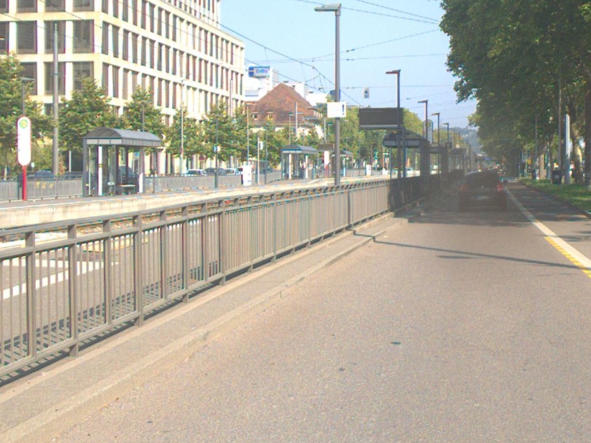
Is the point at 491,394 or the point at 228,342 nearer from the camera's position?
the point at 491,394

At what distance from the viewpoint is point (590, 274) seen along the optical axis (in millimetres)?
15824

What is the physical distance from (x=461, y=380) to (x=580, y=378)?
3.10 feet

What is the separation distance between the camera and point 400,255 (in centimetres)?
1893

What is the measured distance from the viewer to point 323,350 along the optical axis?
28.7 ft

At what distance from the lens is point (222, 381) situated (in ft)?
25.1

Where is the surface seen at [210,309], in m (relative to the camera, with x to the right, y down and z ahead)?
(-0.84, 0.83, 10.42)

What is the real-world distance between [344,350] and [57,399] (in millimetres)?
3150

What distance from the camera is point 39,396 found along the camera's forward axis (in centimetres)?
661

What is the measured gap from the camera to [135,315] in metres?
9.07

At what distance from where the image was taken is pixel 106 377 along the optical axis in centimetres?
707

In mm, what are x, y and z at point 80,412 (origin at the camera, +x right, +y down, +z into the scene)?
(-1247, 1056, 6224)

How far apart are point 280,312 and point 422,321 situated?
1.55 m

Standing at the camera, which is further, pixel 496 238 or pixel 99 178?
pixel 99 178

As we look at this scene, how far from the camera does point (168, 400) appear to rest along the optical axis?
701cm

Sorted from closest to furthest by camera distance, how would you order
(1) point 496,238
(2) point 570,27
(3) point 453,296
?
(3) point 453,296 < (1) point 496,238 < (2) point 570,27

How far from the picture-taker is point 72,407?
6.28m

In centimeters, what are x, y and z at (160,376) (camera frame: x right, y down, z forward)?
(-96, 105, 761)

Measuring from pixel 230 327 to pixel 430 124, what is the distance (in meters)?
48.0

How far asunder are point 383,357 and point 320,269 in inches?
243

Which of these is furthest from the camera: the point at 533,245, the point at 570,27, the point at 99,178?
the point at 99,178

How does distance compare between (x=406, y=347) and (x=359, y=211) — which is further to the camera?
(x=359, y=211)

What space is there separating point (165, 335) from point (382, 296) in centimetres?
444
